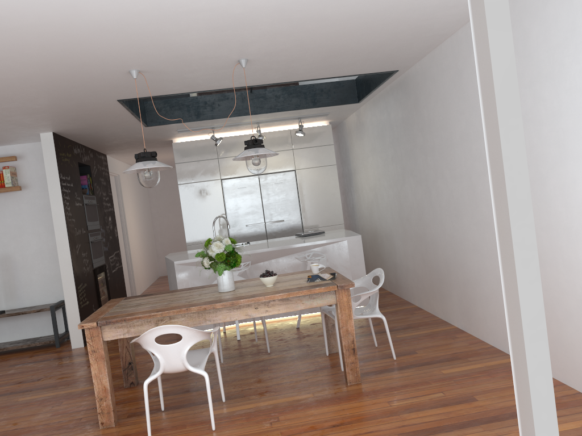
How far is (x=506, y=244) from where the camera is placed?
5.79ft

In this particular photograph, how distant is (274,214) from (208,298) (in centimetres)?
399

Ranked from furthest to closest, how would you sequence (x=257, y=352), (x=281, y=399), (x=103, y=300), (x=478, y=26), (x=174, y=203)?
(x=174, y=203) → (x=103, y=300) → (x=257, y=352) → (x=281, y=399) → (x=478, y=26)

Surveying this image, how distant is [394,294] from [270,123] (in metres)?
2.95

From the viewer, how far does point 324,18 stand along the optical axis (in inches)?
128

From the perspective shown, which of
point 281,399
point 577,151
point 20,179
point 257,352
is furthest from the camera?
point 20,179

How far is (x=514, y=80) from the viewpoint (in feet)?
5.62

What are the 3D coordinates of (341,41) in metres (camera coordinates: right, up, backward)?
(0.38, 1.33, -3.79)

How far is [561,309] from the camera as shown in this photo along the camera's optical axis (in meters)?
3.10

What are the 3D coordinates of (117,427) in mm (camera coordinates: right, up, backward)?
(-1172, -1418, -3403)

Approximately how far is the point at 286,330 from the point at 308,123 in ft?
11.6

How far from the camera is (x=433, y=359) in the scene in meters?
3.92

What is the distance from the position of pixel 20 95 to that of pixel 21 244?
110 inches

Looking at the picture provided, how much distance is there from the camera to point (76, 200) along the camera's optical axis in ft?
20.6

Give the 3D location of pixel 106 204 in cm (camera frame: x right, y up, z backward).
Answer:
(-284, 21, -777)

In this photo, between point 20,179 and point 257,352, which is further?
point 20,179

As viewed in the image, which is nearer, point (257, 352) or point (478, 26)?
point (478, 26)

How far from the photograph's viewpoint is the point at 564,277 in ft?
9.92

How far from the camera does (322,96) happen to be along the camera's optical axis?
21.0ft

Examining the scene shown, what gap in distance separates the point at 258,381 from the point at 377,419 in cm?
121

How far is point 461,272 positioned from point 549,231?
4.55ft

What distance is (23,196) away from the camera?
626 centimetres
